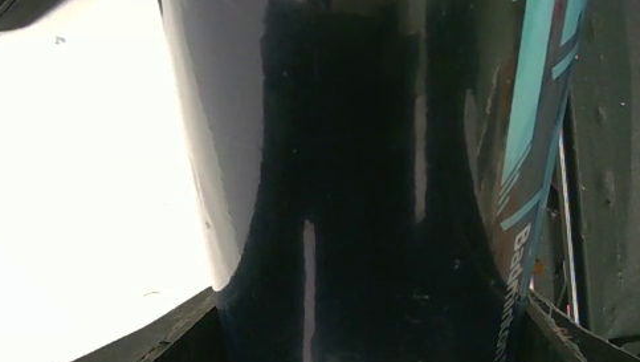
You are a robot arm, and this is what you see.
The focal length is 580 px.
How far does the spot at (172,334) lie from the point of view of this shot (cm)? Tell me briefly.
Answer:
10.9 centimeters, roughly.
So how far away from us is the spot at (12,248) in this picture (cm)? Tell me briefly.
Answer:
Somewhere near 31.0 centimeters.
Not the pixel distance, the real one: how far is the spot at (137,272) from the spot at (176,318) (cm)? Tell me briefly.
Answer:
About 20.0 centimeters.
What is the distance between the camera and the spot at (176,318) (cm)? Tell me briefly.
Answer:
Roughly 11.9 centimeters from the viewpoint.
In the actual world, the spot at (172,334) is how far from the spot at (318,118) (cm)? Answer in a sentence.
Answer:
It comes to 5.4 centimeters.
